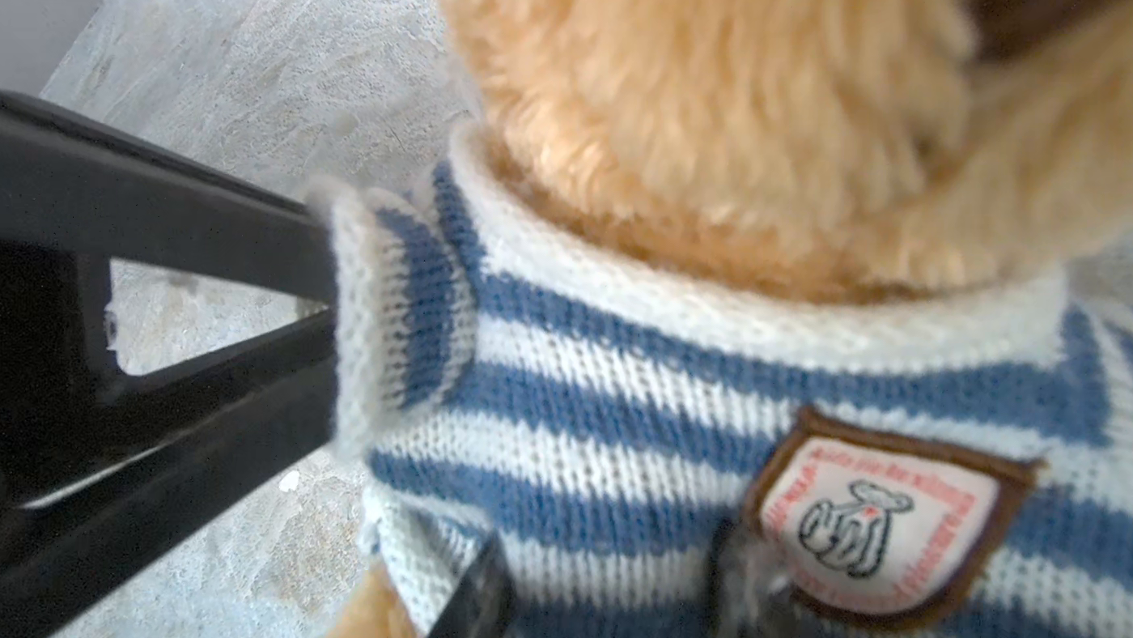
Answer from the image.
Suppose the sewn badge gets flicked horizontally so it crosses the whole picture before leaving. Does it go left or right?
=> Left.
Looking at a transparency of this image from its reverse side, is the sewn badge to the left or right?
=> Left.
